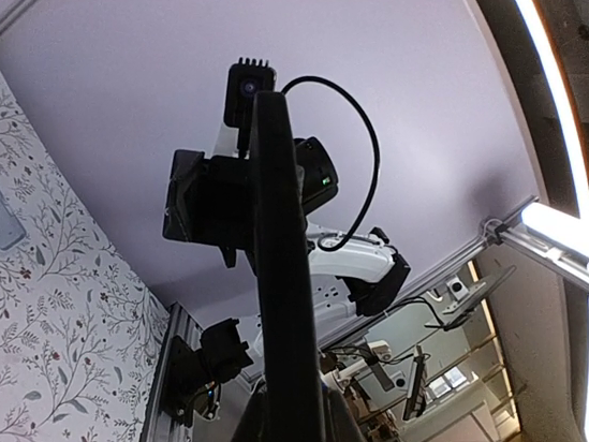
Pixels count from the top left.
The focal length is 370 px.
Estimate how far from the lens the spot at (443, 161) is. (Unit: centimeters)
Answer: Roughly 77.4 centimeters from the viewpoint.
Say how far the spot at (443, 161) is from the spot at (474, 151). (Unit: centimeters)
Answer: approx 9.2 centimeters
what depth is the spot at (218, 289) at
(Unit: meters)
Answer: The spot at (218, 289) sits about 0.784 meters away.
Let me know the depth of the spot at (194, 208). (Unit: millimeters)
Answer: 261 millimeters, roughly.
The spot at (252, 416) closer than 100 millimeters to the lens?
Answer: yes
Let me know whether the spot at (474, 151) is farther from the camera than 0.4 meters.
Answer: yes
